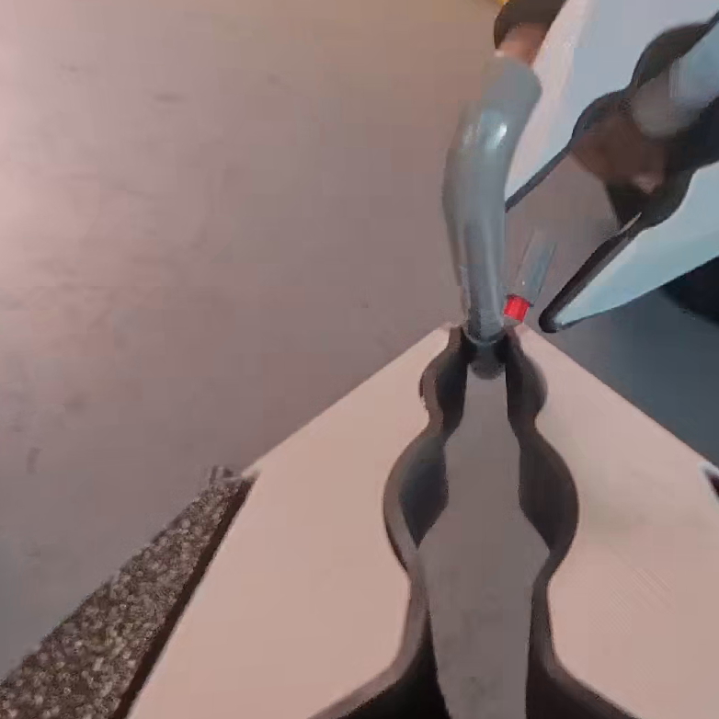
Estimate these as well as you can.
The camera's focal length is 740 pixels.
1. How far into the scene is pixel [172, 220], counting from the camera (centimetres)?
24.2 cm.
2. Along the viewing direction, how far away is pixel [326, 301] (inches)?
9.4 in.
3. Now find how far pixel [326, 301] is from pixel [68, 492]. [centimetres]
9.4 cm.
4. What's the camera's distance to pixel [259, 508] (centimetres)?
9.4 cm.
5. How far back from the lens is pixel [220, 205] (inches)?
9.9 in.
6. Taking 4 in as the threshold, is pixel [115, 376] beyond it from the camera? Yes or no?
Yes.
